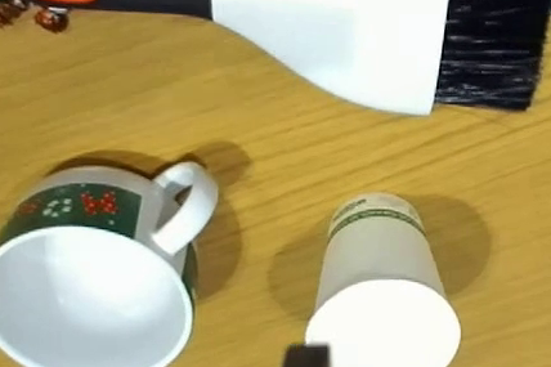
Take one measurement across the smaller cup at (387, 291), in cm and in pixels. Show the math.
Physical span ~ 7.9 cm
Opposite edges: (309, 321), (438, 272)
Span in pixels = sqrt((438 - 309)**2 + (321 - 272)**2) = 138 px
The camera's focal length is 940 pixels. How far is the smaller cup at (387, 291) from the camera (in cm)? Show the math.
Distance = focal length * physical span / span in pixels = 940 * 7.9 / 138 = 53.8 cm
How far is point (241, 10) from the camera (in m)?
0.490
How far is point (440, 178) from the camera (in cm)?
61.2
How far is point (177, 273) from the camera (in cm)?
53.4
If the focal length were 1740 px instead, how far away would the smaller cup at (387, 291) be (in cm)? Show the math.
Distance = focal length * physical span / span in pixels = 1740 * 7.9 / 138 = 99.6 cm
